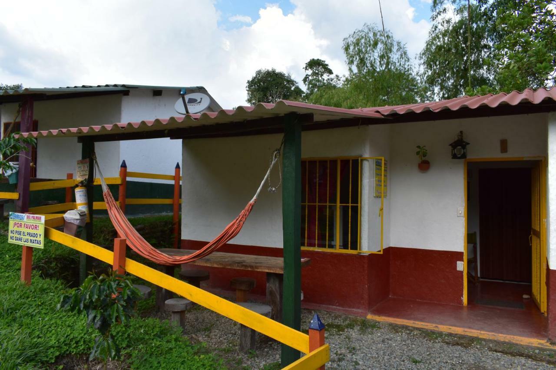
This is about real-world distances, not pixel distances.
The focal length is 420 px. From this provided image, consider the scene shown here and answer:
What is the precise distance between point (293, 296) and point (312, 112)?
1359mm

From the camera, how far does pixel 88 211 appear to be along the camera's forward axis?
484 centimetres

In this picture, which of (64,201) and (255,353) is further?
(64,201)

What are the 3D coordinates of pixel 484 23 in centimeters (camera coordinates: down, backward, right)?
(-492, -1267, 629)

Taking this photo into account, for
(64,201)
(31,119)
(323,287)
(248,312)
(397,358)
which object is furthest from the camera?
(64,201)

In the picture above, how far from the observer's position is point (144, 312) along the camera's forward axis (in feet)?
15.7

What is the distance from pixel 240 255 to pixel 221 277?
1.03 metres

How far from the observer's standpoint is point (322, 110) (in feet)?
9.83

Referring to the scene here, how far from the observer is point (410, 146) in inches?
205

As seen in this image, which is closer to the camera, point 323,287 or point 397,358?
point 397,358

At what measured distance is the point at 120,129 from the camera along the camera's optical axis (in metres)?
4.04

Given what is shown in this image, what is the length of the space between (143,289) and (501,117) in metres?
4.37

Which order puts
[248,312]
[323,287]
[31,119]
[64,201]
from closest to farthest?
1. [248,312]
2. [323,287]
3. [31,119]
4. [64,201]

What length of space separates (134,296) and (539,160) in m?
4.35

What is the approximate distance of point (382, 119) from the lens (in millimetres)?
4617

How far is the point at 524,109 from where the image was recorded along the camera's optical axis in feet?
13.6

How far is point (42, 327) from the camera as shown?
11.0ft

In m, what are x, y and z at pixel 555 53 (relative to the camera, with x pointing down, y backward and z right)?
(-2.55, -8.06, 5.38)

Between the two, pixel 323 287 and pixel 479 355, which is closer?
pixel 479 355

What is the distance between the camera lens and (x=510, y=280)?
646 centimetres

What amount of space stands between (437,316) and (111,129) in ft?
12.9

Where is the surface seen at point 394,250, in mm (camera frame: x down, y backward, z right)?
(826, -5270, 1478)

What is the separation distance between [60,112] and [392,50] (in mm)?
10283
